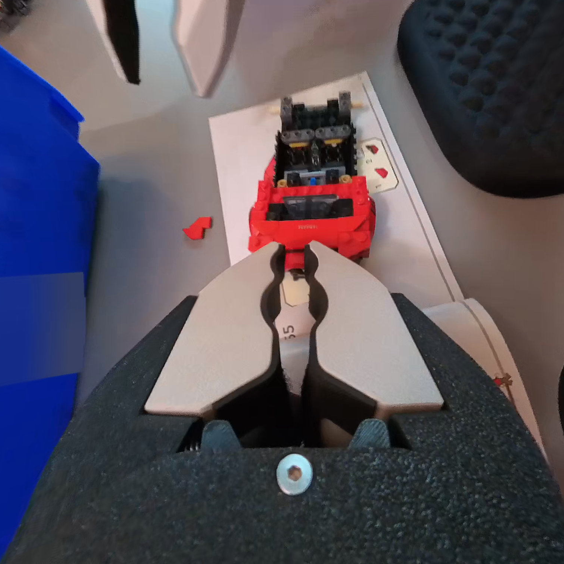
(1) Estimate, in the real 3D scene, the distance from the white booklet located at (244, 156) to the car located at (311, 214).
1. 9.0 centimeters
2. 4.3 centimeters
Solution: 1
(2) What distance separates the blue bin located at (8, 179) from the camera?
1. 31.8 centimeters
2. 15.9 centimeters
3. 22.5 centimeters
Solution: 2
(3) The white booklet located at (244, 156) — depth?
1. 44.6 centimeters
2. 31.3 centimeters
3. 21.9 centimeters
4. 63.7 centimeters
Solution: 3
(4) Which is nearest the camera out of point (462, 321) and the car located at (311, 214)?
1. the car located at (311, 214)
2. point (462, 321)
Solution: 2
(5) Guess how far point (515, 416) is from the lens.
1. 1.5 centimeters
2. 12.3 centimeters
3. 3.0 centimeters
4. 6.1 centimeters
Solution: 4
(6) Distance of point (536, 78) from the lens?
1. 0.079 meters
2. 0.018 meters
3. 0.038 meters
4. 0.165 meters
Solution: 4
